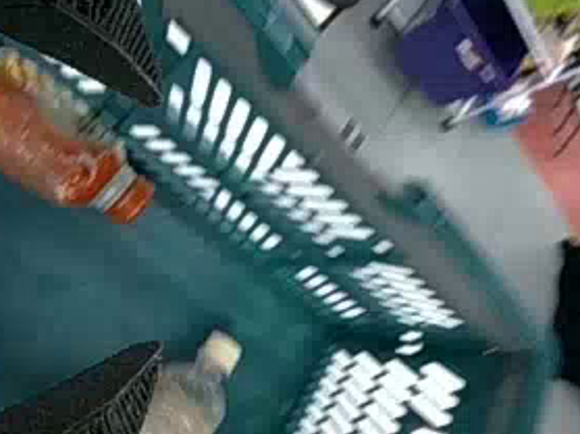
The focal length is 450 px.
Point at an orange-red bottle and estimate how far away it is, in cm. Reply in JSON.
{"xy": [50, 152], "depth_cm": 28.7}
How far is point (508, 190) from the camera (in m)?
2.248
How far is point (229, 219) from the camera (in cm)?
37.7
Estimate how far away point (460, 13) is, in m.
1.449
